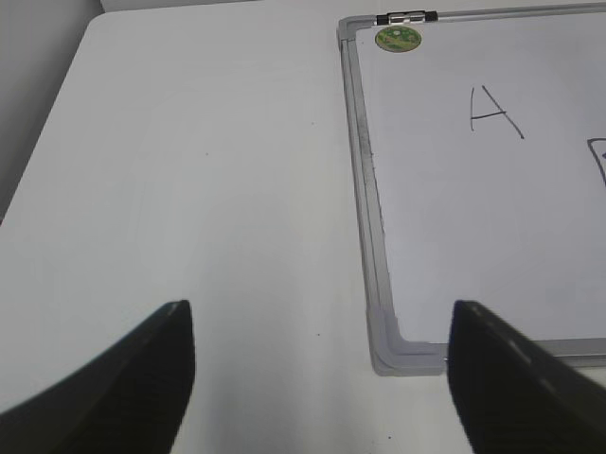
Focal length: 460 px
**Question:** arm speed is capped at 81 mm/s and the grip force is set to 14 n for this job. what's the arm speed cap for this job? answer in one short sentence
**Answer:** the arm speed is capped at 81 mm/s.

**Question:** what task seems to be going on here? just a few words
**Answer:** writing or erasing letters

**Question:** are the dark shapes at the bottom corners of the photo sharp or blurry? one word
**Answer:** blurry

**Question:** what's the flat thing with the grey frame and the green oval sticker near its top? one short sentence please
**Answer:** it looks like a small whiteboard.

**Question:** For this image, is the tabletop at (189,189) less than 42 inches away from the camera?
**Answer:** Yes.

